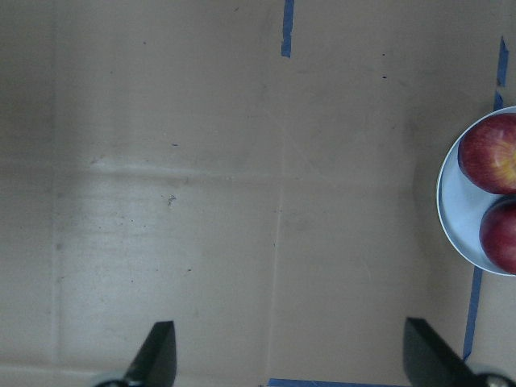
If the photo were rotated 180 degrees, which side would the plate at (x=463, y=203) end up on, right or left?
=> left
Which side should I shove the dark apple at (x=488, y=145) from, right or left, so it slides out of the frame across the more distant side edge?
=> right
